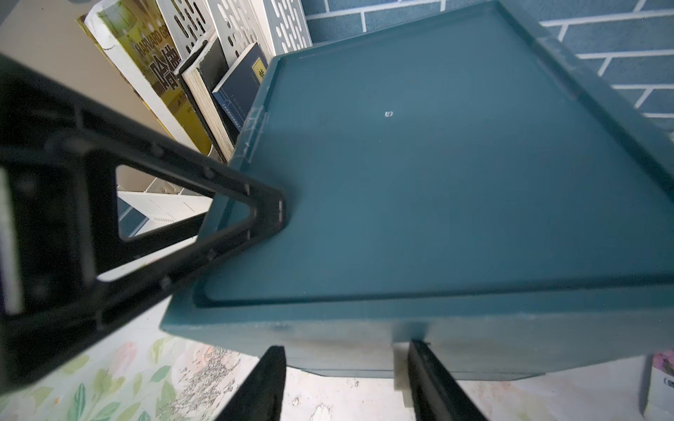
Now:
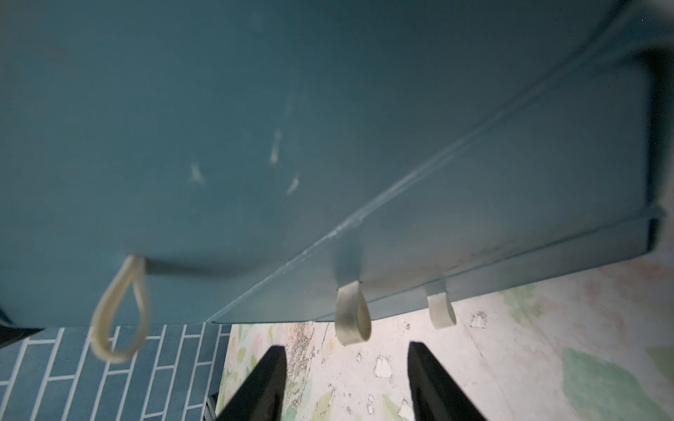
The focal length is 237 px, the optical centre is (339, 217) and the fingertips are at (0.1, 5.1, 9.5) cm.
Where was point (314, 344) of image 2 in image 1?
[234, 377]
